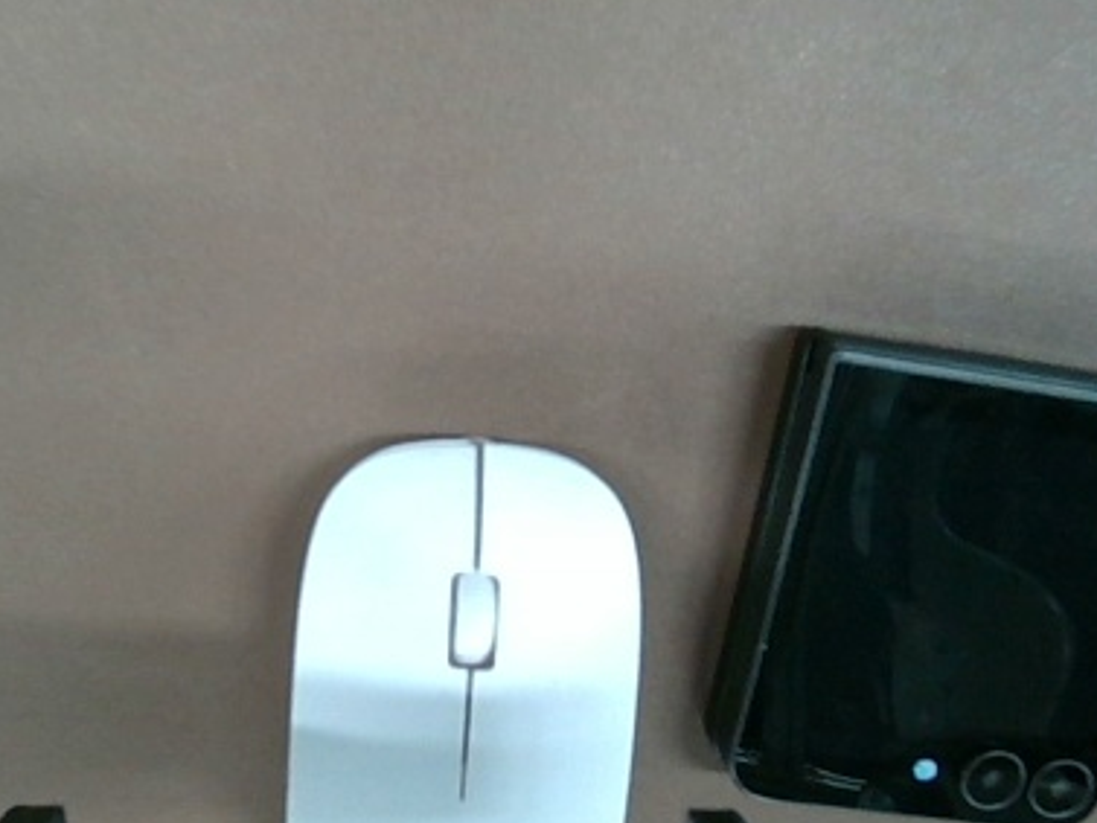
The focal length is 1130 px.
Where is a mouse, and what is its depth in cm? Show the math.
Location: (472, 588)
Opposite edges: (293, 715), (633, 743)
Apparent span = √((633 − 293)² + (743 − 715)²) = 341 px
Actual span ≈ 5.5 cm
Depth = focal length × actual span ÷ apparent span = 1130 × 5.5 ÷ 341 = 18.2 cm
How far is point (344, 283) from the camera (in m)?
0.19
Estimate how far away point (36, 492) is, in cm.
19.2
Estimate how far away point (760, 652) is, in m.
0.19
